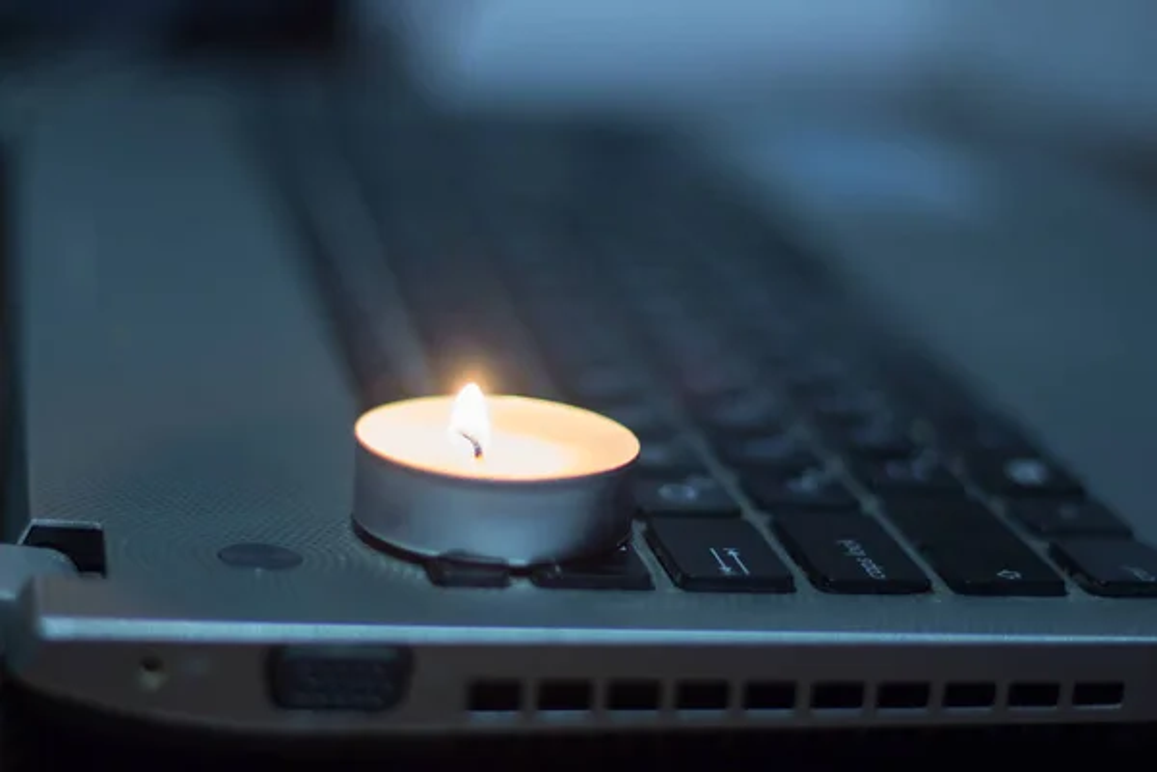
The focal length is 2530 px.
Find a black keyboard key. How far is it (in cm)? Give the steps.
Location: (974, 549)
Opposite edges: (887, 504), (1063, 593)
Size in pixels = sqrt((1063 - 887)**2 + (593 - 504)**2) = 197 px
Actual size ~ 2.8 cm
Depth = focal length * actual size / size in pixels = 2530 * 2.8 / 197 = 36.0 cm
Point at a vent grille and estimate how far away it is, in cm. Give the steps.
Location: (785, 695)
Opposite edges: (467, 701), (1121, 695)
Size in pixels = sqrt((1121 - 467)**2 + (701 - 695)**2) = 654 px
Actual size ~ 8.3 cm
Depth = focal length * actual size / size in pixels = 2530 * 8.3 / 654 = 32.1 cm
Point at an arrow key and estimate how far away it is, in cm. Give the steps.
Location: (718, 556)
Opposite edges: (646, 535), (791, 578)
Size in pixels = sqrt((791 - 646)**2 + (578 - 535)**2) = 151 px
Actual size ~ 2.1 cm
Depth = focal length * actual size / size in pixels = 2530 * 2.1 / 151 = 35.2 cm
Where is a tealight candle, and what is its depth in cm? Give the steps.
Location: (492, 479)
Opposite edges: (357, 471), (625, 485)
Size in pixels = sqrt((625 - 357)**2 + (485 - 471)**2) = 268 px
Actual size ~ 3.6 cm
Depth = focal length * actual size / size in pixels = 2530 * 3.6 / 268 = 34.0 cm
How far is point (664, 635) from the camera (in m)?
0.319
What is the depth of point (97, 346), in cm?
42.9
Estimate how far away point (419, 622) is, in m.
0.315
